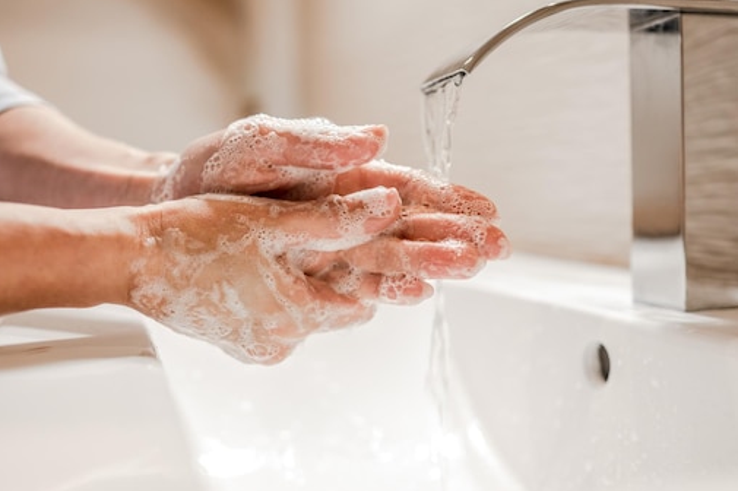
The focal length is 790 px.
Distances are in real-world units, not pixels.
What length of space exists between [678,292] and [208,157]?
0.36 metres

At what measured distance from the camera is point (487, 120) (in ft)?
3.67

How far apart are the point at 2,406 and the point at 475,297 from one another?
0.49 m

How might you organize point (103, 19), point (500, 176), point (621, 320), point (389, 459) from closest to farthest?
point (621, 320) < point (389, 459) < point (500, 176) < point (103, 19)

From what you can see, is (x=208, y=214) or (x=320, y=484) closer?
(x=208, y=214)

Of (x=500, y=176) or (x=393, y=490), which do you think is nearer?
(x=393, y=490)

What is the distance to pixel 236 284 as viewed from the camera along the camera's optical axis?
0.47m

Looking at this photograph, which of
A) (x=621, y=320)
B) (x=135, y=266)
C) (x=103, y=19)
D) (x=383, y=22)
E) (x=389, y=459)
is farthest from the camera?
(x=103, y=19)

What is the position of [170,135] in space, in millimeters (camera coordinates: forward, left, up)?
(2142, 535, 297)

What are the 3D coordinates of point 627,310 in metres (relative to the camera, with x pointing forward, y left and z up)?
(0.60, -0.20, -0.05)

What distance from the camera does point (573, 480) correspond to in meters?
0.57

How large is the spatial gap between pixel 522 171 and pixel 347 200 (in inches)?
23.3

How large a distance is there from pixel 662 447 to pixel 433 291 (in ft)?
0.58

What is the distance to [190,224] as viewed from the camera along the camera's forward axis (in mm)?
459

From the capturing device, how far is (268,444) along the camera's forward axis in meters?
0.70

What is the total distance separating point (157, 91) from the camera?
6.97 ft

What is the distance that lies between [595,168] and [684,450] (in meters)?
0.46

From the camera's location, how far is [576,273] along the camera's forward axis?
0.84 metres

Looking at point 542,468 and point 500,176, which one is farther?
point 500,176

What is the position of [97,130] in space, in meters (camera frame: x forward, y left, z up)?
(2.09, 0.71, 0.30)

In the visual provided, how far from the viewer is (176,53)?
2110 millimetres

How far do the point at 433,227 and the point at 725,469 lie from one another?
225mm

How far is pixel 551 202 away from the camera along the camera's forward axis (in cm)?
98
